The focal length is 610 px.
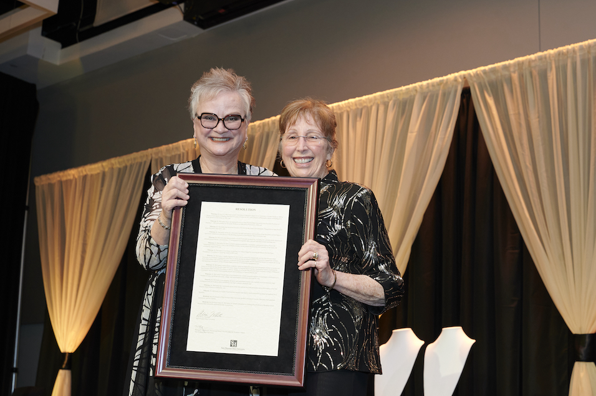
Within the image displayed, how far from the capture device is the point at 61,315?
5.98 metres

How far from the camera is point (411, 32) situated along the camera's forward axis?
445 cm

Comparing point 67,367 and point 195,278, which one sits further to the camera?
point 67,367

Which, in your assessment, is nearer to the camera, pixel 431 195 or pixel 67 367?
pixel 431 195

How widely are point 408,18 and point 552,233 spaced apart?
2.01m

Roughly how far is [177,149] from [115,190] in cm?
90

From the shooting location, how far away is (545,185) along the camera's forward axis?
11.0ft

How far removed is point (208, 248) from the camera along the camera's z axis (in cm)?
166

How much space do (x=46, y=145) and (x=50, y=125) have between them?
243 millimetres

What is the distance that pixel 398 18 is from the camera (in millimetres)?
4557

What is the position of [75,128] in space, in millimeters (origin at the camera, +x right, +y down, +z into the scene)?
(-2527, -788, 6972)

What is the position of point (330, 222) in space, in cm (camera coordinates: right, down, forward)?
(9, 7, 178)

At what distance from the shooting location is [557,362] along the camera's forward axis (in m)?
3.28

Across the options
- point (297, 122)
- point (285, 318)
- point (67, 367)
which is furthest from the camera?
point (67, 367)

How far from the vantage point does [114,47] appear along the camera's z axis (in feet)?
20.5

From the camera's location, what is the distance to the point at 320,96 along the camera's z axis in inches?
194

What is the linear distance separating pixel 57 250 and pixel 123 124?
4.78ft

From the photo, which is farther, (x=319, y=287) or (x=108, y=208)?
(x=108, y=208)

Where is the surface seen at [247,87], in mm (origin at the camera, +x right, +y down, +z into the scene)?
(-164, -358, 1985)

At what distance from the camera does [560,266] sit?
323 cm

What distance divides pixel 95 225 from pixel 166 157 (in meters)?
1.04

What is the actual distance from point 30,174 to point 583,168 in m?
6.23

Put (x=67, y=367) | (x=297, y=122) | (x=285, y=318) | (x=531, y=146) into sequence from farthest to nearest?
(x=67, y=367)
(x=531, y=146)
(x=297, y=122)
(x=285, y=318)
